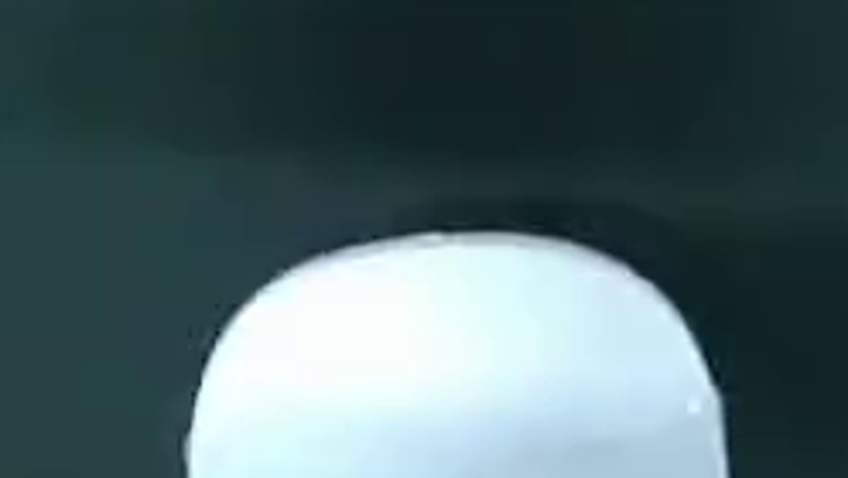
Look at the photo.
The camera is 174 mm above the table.
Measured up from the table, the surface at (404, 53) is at 0 mm.
